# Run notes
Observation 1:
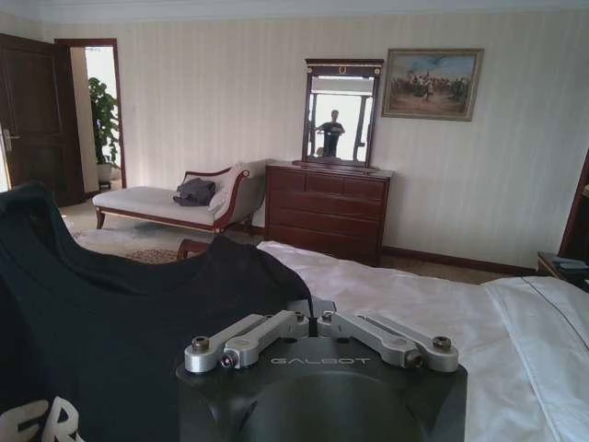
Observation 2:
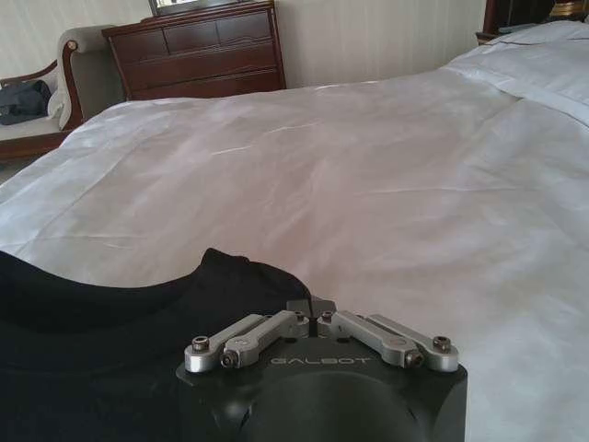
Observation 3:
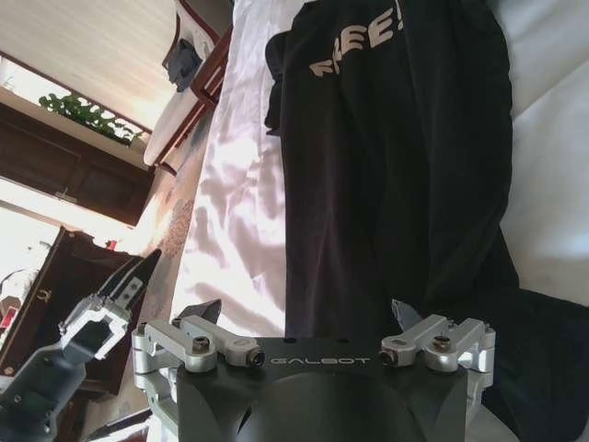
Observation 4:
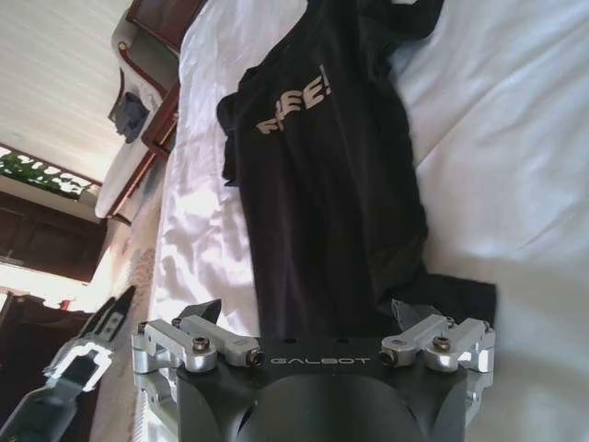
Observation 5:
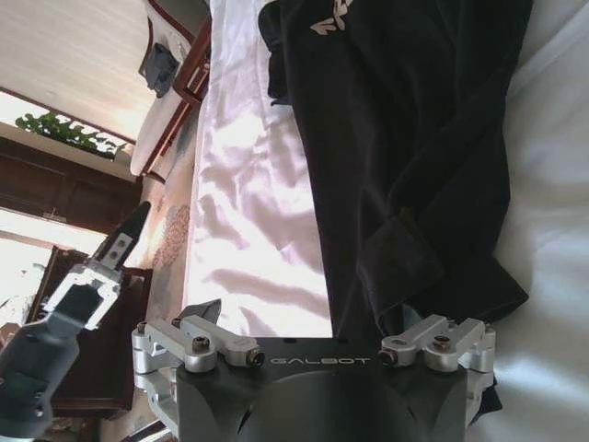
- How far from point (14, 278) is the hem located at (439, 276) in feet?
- 17.6 feet
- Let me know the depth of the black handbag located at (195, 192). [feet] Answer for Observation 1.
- 12.2 feet
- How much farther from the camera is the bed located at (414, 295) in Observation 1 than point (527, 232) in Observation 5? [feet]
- 4.5 feet
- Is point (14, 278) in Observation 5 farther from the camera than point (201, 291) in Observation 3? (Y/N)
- Y
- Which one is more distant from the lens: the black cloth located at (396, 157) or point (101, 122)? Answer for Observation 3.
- Point (101, 122)
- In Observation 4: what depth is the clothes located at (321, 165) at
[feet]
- 1.5 feet
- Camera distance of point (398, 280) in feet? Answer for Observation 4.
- 0.9 feet
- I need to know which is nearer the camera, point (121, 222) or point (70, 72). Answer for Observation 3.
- Point (70, 72)
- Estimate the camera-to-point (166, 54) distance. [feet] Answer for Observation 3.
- 12.2 feet
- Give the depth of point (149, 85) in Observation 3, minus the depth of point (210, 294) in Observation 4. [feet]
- 11.4 feet
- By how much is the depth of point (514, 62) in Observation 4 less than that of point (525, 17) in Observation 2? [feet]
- 7.4 feet
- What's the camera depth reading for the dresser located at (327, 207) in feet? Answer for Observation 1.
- 11.0 feet
